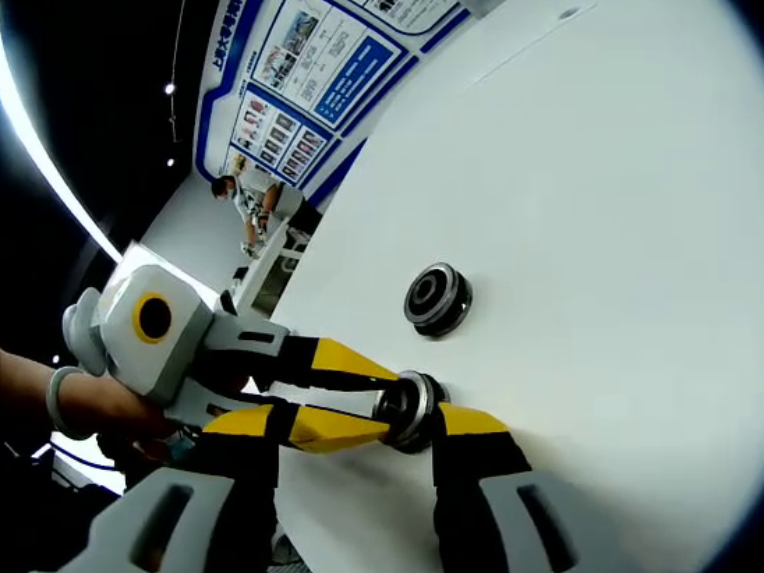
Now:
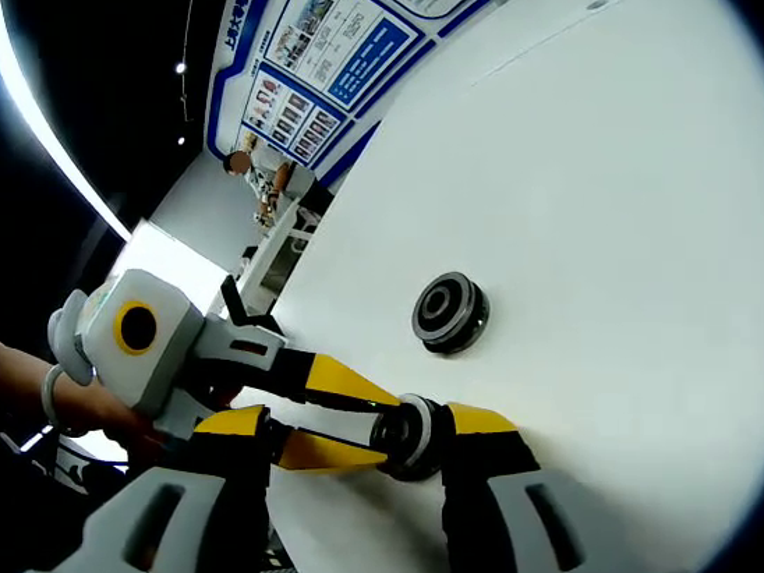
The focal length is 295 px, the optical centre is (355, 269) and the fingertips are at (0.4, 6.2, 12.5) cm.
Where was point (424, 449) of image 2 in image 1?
[421, 418]
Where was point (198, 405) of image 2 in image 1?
[209, 392]
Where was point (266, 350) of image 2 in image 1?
[274, 338]
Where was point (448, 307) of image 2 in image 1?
[434, 292]
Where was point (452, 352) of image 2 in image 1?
[440, 334]
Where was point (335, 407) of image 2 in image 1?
[337, 389]
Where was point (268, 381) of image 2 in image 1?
[276, 366]
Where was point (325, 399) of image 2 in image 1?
[329, 380]
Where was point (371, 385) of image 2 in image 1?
[372, 363]
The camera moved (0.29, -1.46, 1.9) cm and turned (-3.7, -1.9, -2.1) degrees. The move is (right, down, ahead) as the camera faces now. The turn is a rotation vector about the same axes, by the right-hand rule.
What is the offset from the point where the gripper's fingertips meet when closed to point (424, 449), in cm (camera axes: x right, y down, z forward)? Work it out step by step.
Match in image 1: (421, 418)
Lens distortion: too large to triangulate
Depth by eye ≈ 10.5 cm
Right of the camera ≈ 2.9 cm
Down from the camera ≈ 7.5 cm
From the fingertips = (right, down, depth) - fingertips = (2.9, 7.5, 10.5) - (0.4, 6.2, 12.5) = (2.5, 1.3, -2.0) cm
Would closing now pinch that exact spot? maybe
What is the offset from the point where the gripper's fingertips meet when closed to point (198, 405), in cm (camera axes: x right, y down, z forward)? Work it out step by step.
Match in image 1: (209, 392)
Lens distortion: too large to triangulate
Depth by eye ≈ 13.1 cm
Right of the camera ≈ -8.5 cm
Down from the camera ≈ 7.3 cm
From the fingertips = (right, down, depth) - fingertips = (-8.5, 7.3, 13.1) - (0.4, 6.2, 12.5) = (-8.9, 1.1, 0.6) cm
Would closing now pinch that exact spot? no
